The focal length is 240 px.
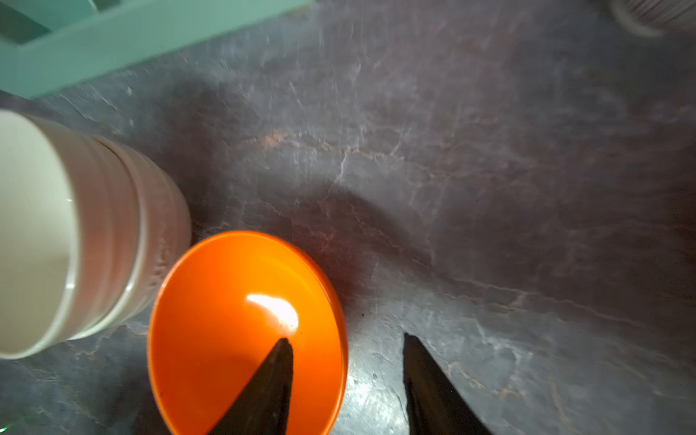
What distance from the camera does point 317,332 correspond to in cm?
14.1

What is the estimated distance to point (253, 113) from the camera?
199 millimetres

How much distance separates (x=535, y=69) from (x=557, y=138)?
0.044m

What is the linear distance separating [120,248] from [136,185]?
0.033 meters

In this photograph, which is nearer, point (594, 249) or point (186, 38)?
point (594, 249)

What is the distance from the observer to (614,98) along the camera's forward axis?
146 millimetres

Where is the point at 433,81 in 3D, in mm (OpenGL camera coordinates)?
(62, 86, -169)

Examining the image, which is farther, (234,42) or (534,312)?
(234,42)

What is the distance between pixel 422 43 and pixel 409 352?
18.3cm

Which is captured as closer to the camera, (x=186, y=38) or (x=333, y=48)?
(x=333, y=48)

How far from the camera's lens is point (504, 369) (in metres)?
0.147

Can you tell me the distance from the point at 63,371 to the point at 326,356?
0.875 ft

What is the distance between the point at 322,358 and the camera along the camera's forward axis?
0.134 metres

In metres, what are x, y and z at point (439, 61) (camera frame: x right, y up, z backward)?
(0.067, 0.098, -0.169)

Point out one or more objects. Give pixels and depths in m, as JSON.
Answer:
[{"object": "orange bowl", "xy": [225, 320], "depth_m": 0.152}]

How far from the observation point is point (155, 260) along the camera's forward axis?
14.0cm

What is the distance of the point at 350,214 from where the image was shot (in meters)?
0.175

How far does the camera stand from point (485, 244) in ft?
0.508
